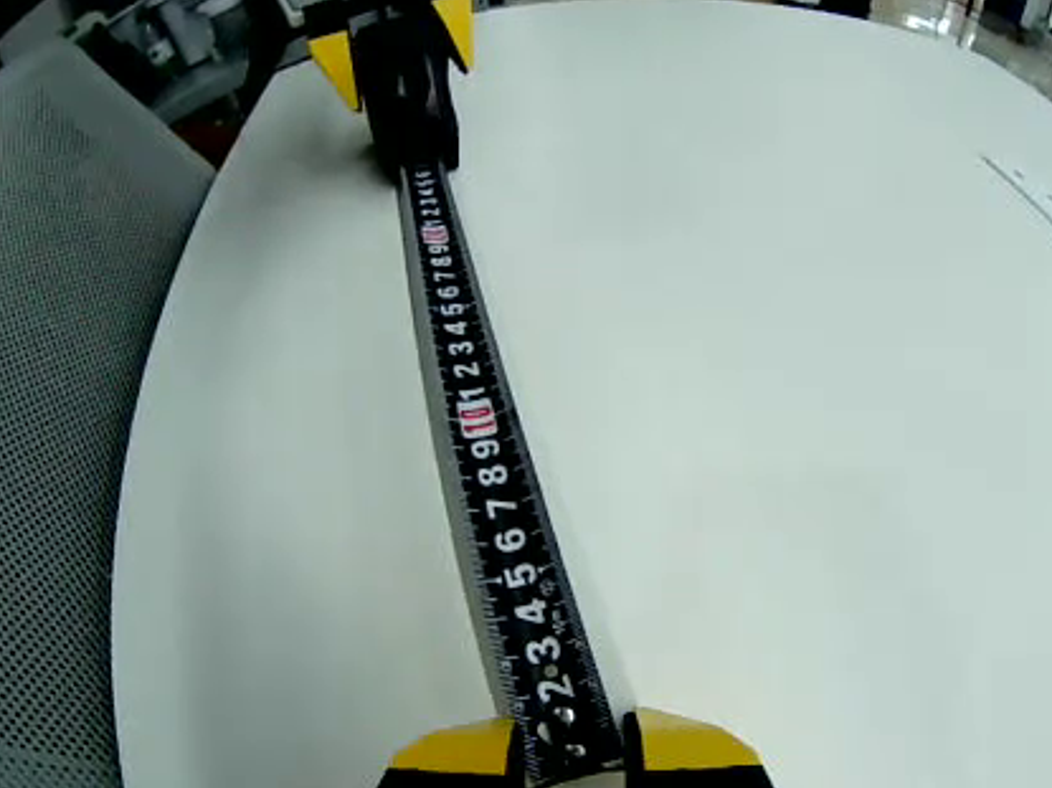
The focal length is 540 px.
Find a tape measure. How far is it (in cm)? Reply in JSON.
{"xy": [526, 614], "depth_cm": 12.9}
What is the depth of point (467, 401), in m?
0.169
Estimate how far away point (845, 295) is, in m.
0.199
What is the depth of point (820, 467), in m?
0.161
